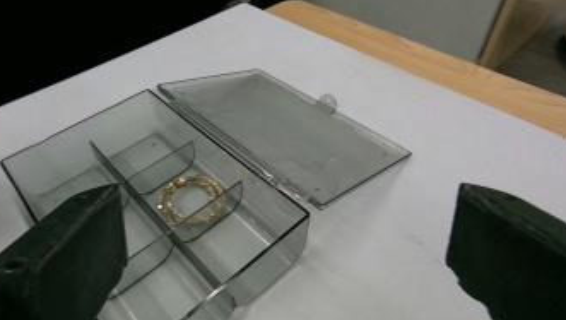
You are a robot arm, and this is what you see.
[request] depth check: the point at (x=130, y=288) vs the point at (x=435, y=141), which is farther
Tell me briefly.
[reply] The point at (x=435, y=141).
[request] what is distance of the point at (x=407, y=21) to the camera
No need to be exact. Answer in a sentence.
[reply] I'd estimate 143 cm.
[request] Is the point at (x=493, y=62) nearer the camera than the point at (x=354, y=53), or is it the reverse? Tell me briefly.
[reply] The point at (x=354, y=53), it seems.
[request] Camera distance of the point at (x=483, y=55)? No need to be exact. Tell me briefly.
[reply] Around 136 cm.
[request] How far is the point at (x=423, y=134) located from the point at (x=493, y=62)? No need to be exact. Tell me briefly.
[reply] Close to 132 cm.
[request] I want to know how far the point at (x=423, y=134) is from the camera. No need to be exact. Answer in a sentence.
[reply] The depth is 33 cm.
